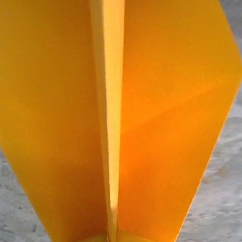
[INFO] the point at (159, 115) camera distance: 3.2 inches
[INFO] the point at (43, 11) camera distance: 2.9 inches
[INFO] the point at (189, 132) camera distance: 3.3 inches
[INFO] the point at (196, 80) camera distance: 3.1 inches
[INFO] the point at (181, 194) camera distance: 3.5 inches
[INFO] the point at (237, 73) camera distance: 3.1 inches
